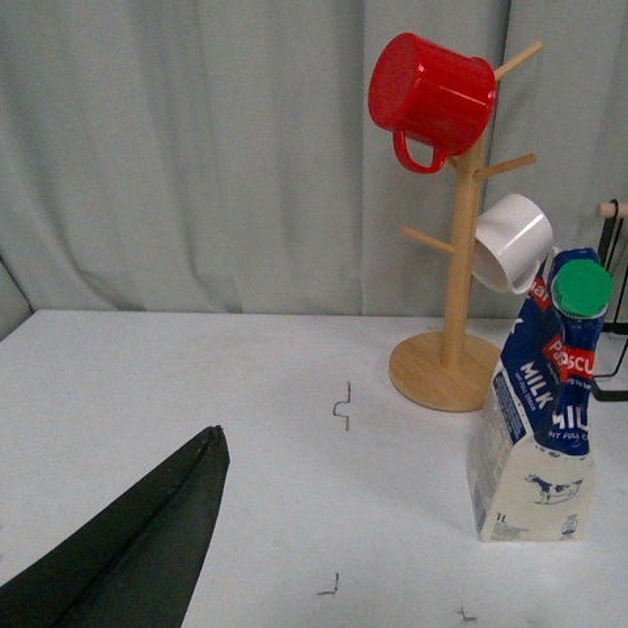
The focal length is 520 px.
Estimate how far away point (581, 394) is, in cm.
29.2
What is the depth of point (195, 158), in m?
0.520
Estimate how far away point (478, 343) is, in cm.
57.4
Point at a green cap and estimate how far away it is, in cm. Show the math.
Position in the image: (582, 288)
Endpoints: (554, 279), (610, 297)
Apparent span = √((610 - 554)² + (297 - 279)²) = 59 px
Real span ≈ 3.0 cm
Depth = focal length × real span / apparent span = 520 × 3.0 / 59 = 26.4 cm
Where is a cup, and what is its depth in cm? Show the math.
Position in the image: (431, 92)
Endpoints: (370, 87), (484, 128)
Apparent span = √((484 - 370)² + (128 - 87)²) = 121 px
Real span ≈ 9.0 cm
Depth = focal length × real span / apparent span = 520 × 9.0 / 121 = 38.7 cm
